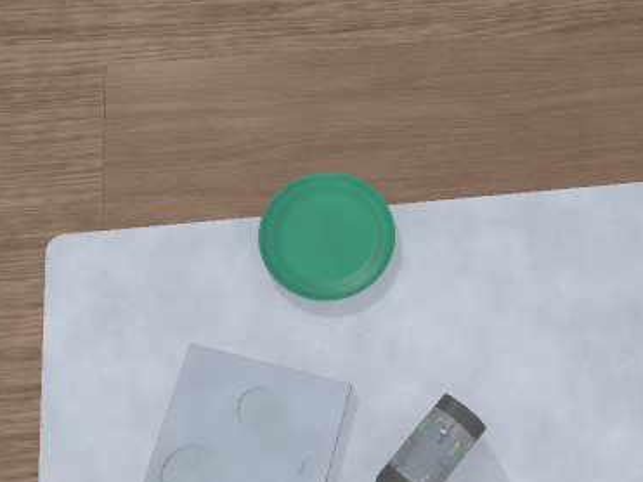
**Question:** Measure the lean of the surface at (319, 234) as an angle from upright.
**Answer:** ~90°.

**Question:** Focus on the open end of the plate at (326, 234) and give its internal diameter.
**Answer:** ~128 millimetres.

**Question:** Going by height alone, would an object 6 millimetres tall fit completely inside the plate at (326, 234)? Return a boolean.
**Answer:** True

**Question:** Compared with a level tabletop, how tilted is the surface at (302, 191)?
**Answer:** ~20°.

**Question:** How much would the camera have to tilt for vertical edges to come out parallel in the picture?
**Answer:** ~71°.

